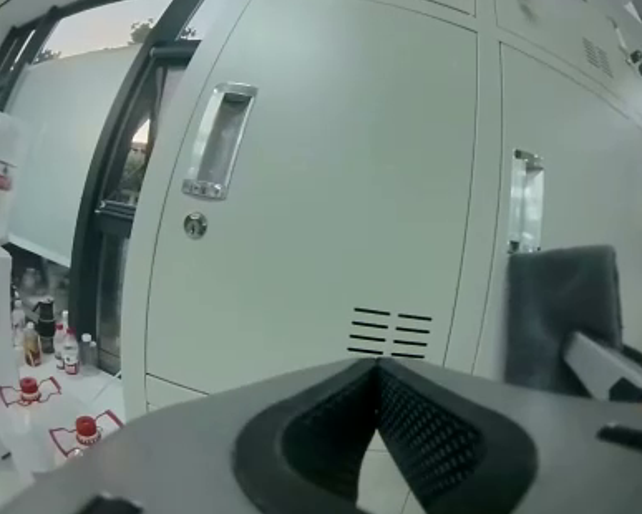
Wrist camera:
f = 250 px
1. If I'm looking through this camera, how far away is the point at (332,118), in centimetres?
Somewhere near 19.5 cm.
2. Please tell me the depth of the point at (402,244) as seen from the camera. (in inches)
Approximately 7.6 in.
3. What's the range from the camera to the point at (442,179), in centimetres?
The point at (442,179) sits about 19.0 cm away.
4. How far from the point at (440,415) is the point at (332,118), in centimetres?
Around 21.4 cm.
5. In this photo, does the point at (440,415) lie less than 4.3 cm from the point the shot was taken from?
no
